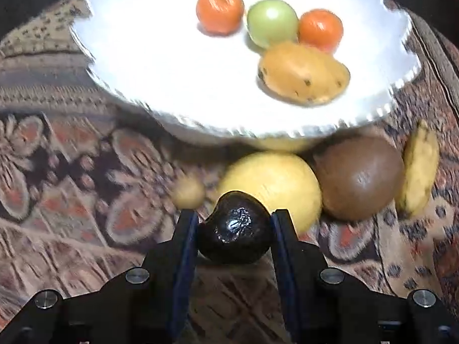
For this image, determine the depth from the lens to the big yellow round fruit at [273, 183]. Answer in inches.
Around 6.3 inches.

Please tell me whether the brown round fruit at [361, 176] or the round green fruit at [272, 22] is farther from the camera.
The farther one is the round green fruit.

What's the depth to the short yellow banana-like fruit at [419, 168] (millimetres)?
199 millimetres from the camera.

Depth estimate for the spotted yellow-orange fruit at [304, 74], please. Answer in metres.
Roughly 0.222 metres from the viewpoint.

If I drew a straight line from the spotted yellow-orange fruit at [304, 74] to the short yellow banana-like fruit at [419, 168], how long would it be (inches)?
Close to 4.4 inches.

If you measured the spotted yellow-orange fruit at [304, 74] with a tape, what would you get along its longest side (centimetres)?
close to 7.1 centimetres

